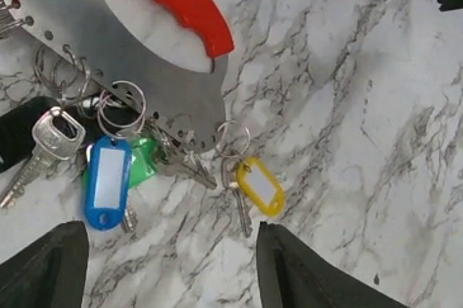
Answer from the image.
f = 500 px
**Question:** In the image, which direction should the yellow tag at column 258, row 184 be nudged to increase its distance from the silver metal key at column 55, row 147, left or right? Format: JSON
**Answer:** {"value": "right"}

**Question:** To bring the yellow tag at column 258, row 184 within the gripper's grasp, should the gripper travel toward the camera image's left side? Format: JSON
**Answer:** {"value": "no"}

**Question:** Suppose the image is mirrored so that its left and right trade places. Is the silver metal key at column 55, row 147 then on the left or right side? Format: JSON
**Answer:** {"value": "right"}

